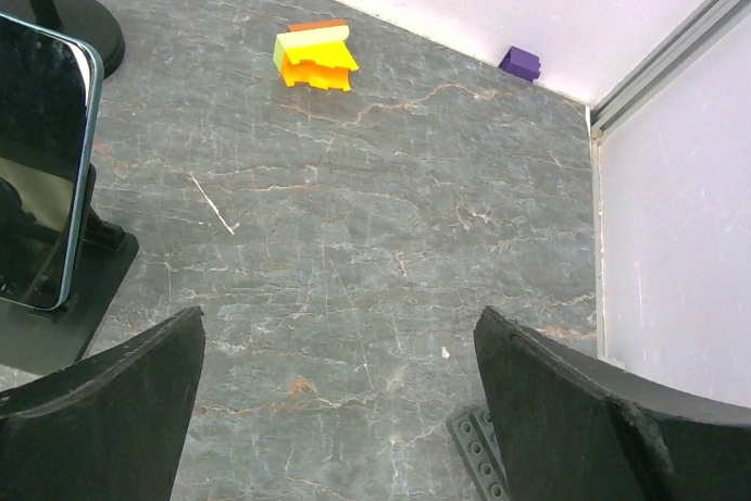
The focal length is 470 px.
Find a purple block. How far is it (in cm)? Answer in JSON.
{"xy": [518, 61], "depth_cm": 56.2}
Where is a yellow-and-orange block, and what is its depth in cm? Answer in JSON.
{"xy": [315, 54], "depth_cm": 45.4}
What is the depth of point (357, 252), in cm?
40.8
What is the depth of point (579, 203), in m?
0.51
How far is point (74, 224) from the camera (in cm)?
24.7
